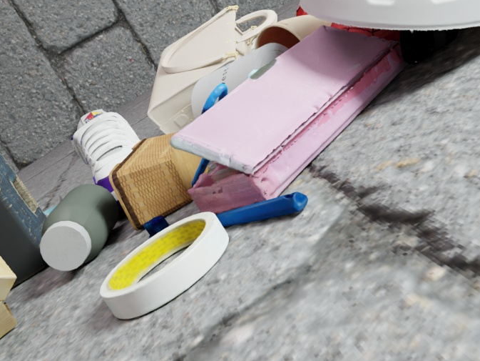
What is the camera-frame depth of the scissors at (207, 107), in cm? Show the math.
Edge pixels: (255, 69), (191, 187)
Physical span across the view ~ 12.4 cm
Span in pixels = sqrt((255 - 191)**2 + (187 - 69)**2) = 134 px
Focal length ~ 650 px
Distance from the camera = focal length * physical span / span in pixels = 650 * 12.4 / 134 = 60.1 cm
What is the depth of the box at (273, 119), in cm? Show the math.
Edge pixels: (191, 197), (395, 42)
Physical span across the view ~ 22.0 cm
Span in pixels = sqrt((395 - 191)**2 + (197 - 42)**2) = 256 px
Distance from the camera = focal length * physical span / span in pixels = 650 * 22.0 / 256 = 55.9 cm
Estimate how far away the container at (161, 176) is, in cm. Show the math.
Edge pixels: (119, 201), (200, 157)
Physical span across the view ~ 9.1 cm
Span in pixels = sqrt((200 - 119)**2 + (201 - 157)**2) = 92 px
Distance from the camera = focal length * physical span / span in pixels = 650 * 9.1 / 92 = 64.3 cm
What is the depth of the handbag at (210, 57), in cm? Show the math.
Edge pixels: (269, 9), (163, 133)
Physical span across the view ~ 22.6 cm
Span in pixels = sqrt((269 - 163)**2 + (133 - 9)**2) = 163 px
Distance from the camera = focal length * physical span / span in pixels = 650 * 22.6 / 163 = 90.1 cm
